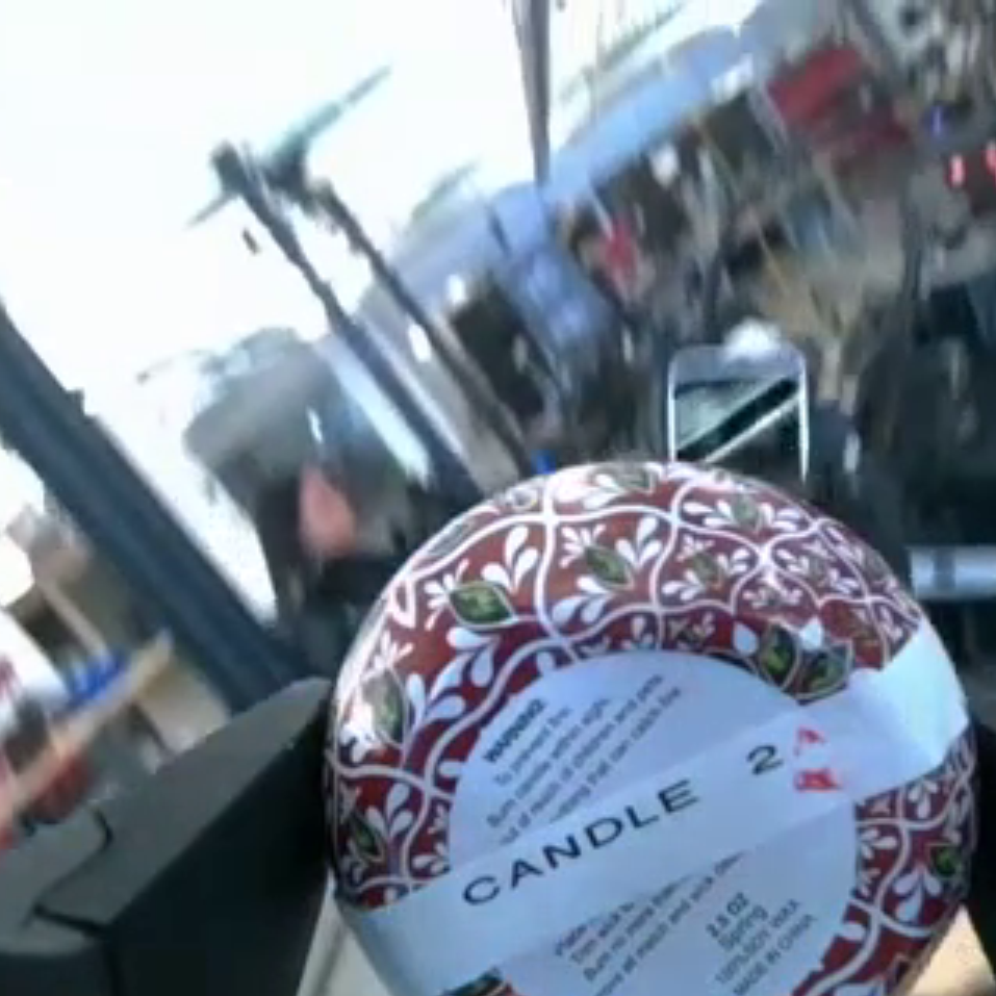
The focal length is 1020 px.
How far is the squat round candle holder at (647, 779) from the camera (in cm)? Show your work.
Actual size ≈ 5.7 cm
Edge pixels: (326, 791), (975, 791)
Size in pixels = 975 − 326 = 649 px
Distance from the camera = focal length × actual size / size in pixels = 1020 × 5.7 / 649 = 9.0 cm
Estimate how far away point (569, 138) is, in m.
4.64
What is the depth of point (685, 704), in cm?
8.7
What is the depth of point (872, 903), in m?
0.09
